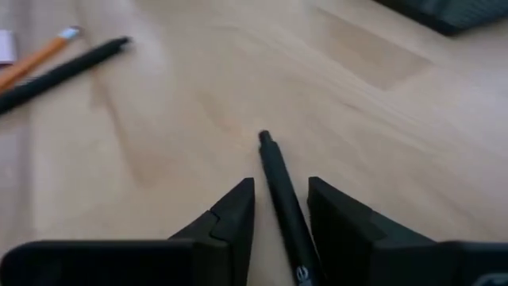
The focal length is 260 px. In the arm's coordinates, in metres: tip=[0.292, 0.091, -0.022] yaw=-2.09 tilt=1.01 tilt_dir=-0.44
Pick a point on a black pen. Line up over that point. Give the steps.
Black pen: pixel (278, 183)
Where the gripper would land: (279, 187)
Gap right in the image ~ -0.001 m
Gap up in the image ~ 0.002 m
Image right, in the arm's axes = (cos(yaw), sin(yaw)) = (cos(-2.09), sin(-2.09)) = (-0.496, -0.868)
Image up, in the arm's axes = (-sin(yaw), cos(yaw)) = (0.868, -0.496)
Move = gap right * image right + gap up * image up = -0.001 * (-0.496, -0.868) + 0.002 * (0.868, -0.496) = (0.002, 0.000) m
Goal = tip + move = (0.292, 0.091) + (0.002, 0.000) = (0.294, 0.091) m
Distance to move = sqrt(0.002**2 + 0.000**2) = 0.002 m
Lined up before moving (within 0.02 m)? 0.002 < 0.02, so yes
